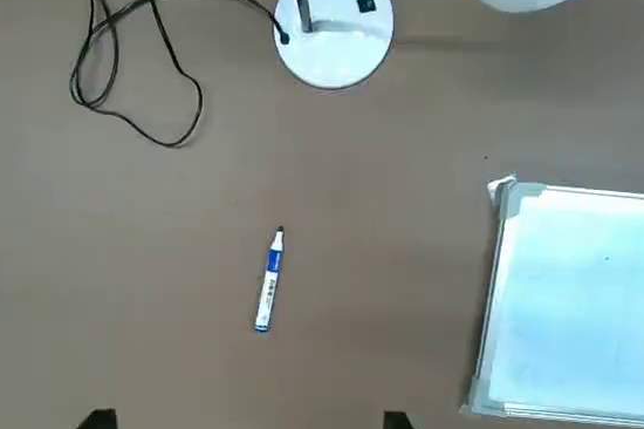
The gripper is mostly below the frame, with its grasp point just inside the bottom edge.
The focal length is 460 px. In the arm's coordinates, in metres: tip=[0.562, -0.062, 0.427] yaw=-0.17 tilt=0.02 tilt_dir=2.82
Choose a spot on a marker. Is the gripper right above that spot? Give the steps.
Marker: pixel (276, 247)
Where the gripper would land: (282, 269)
Error right in the picture: about -0.007 m
Error up in the picture: about 0.028 m
Picture right, in the arm's axes = (cos(yaw), sin(yaw)) = (cos(-0.17), sin(-0.17)) = (0.986, -0.169)
Picture up, in the arm's axes = (-sin(yaw), cos(yaw)) = (0.169, 0.986)
Move = error right * picture right + error up * picture up = -0.007 * (0.986, -0.169) + 0.028 * (0.169, 0.986) = (-0.002, 0.029) m
Target = tip + move = (0.562, -0.062) + (-0.002, 0.029) = (0.560, -0.033) m
Length of the move = sqrt((-0.002)^2 + 0.029^2) = 0.029 m
Lined up (within 0.02 m)? 0.029 >= 0.02, so no
